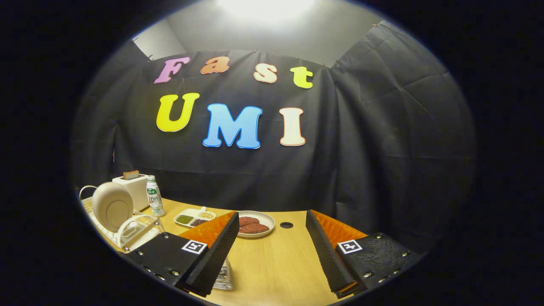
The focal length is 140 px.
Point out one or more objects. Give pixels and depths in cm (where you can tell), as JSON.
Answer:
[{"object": "round dish", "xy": [256, 224], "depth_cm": 45.5}, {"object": "small bottle", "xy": [154, 202]}, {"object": "white toaster", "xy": [134, 189]}, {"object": "white dish rack", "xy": [131, 231]}, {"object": "wooden table", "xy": [272, 264]}, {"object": "plate", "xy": [112, 205]}]

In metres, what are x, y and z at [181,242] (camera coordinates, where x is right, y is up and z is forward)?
(-0.065, -0.066, 0.062)

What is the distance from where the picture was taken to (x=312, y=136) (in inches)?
33.90

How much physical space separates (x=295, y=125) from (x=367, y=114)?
46.8 centimetres

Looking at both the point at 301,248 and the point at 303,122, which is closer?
the point at 301,248

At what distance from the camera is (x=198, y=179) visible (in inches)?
28.66

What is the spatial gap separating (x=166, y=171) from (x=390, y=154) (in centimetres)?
125.1

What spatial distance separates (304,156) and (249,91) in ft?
2.004

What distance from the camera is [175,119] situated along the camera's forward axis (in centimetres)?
70.2

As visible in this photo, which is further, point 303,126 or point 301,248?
point 303,126

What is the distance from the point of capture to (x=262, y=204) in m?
0.793

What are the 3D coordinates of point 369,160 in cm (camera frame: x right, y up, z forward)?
(52.2, -0.9, 64.6)

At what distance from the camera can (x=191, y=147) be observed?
726 mm

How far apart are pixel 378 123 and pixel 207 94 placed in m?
1.062

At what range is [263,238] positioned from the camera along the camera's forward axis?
395mm

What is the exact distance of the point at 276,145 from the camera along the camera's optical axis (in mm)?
839

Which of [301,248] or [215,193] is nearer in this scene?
[301,248]

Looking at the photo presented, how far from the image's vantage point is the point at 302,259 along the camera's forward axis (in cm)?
26.9
